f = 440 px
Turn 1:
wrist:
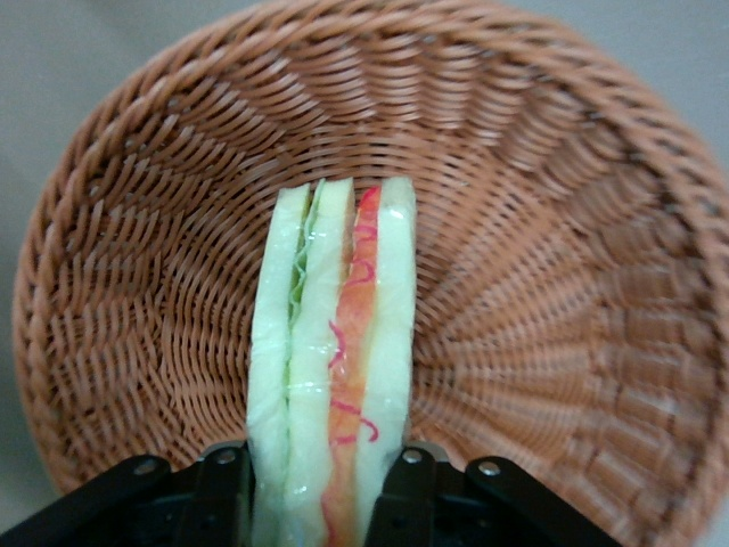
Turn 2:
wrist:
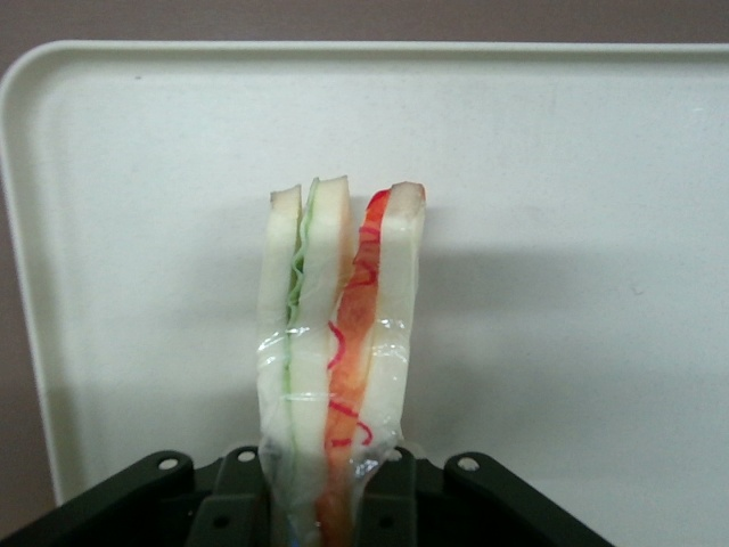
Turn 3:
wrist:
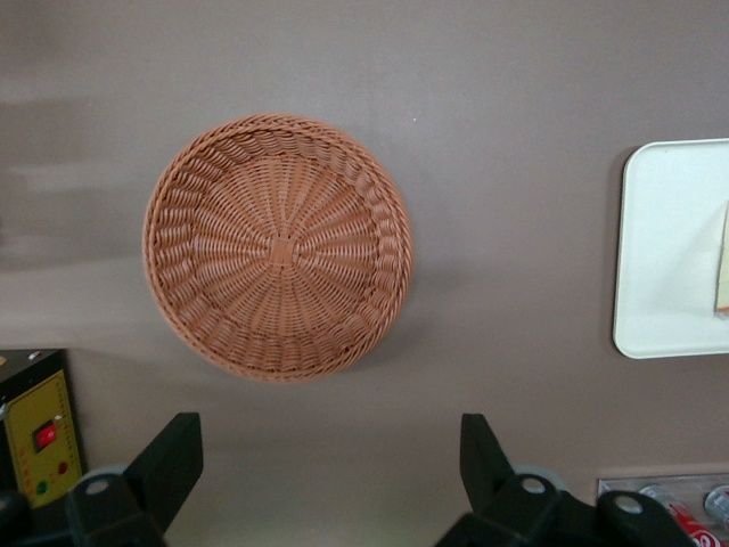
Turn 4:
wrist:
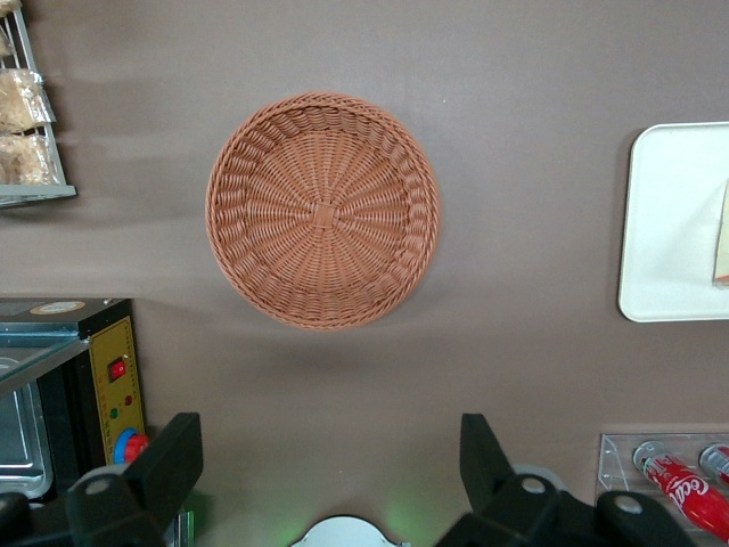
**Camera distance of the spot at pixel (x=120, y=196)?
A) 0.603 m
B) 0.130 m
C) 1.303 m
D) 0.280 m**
A

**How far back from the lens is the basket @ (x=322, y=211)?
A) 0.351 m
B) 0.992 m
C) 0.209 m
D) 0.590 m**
D

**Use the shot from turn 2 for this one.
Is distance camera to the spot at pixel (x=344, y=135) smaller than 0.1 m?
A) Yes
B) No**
B

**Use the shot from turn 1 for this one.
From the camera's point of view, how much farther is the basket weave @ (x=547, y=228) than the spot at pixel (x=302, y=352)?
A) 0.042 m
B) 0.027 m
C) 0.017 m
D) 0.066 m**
D

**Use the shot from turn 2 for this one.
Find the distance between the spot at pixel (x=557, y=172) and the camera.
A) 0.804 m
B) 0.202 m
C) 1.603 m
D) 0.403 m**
B

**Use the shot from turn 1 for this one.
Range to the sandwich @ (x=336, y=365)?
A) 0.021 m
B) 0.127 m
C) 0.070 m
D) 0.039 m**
B

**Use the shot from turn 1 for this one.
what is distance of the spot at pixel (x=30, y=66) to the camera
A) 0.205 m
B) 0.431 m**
A

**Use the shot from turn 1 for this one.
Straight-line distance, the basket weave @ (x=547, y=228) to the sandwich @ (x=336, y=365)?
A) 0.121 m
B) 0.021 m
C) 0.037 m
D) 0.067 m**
A

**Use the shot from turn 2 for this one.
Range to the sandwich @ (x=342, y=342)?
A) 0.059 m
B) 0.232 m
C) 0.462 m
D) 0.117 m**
D

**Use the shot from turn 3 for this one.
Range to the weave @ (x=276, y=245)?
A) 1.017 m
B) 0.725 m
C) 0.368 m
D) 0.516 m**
D

